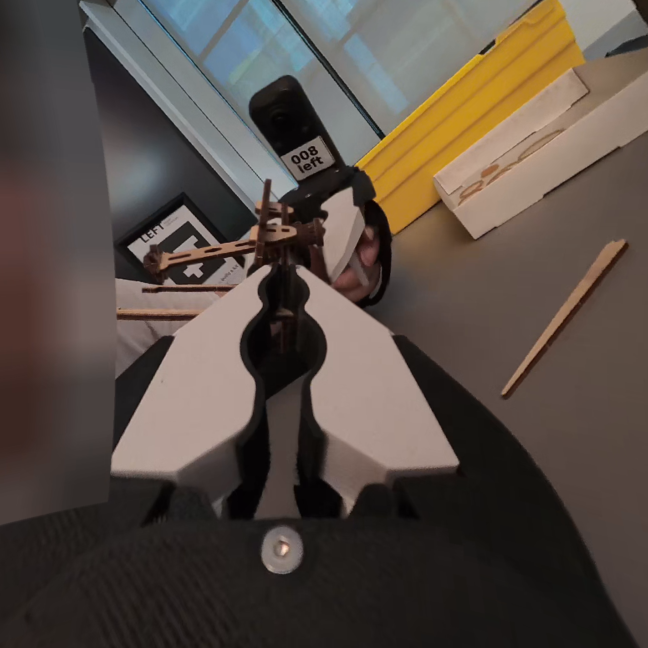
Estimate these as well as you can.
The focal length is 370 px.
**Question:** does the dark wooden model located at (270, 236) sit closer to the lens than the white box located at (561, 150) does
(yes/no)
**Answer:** yes

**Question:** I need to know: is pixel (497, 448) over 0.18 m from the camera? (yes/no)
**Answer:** no

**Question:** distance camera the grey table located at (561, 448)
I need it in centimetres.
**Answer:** Somewhere near 14.5 cm.

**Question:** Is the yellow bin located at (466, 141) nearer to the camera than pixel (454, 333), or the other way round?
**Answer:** Pixel (454, 333) is in front.

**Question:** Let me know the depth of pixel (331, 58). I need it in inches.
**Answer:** Approximately 96.9 in.

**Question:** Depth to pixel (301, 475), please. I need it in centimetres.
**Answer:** Pixel (301, 475) sits about 23.5 cm away.

